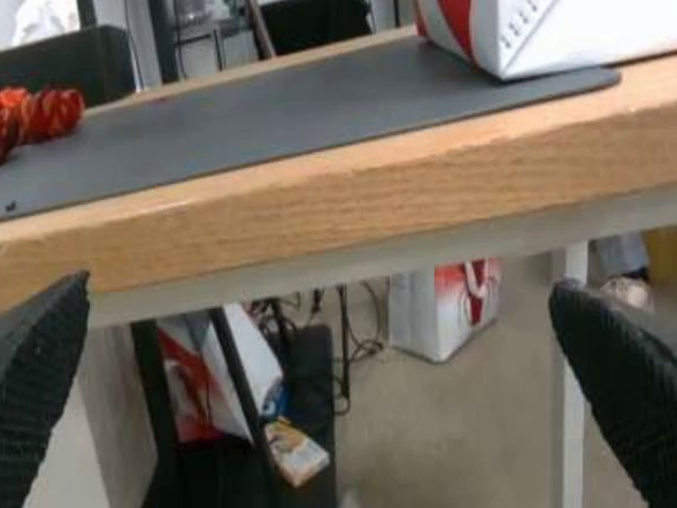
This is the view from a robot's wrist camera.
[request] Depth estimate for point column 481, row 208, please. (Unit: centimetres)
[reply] 20.3 cm.
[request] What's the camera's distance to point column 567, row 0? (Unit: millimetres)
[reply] 242 mm.
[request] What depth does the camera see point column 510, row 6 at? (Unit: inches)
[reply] 9.6 in.
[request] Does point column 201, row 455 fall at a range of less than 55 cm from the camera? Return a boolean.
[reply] False
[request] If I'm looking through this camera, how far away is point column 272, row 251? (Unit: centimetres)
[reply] 20.5 cm.
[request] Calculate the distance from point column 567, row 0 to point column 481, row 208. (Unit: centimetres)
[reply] 8.8 cm.
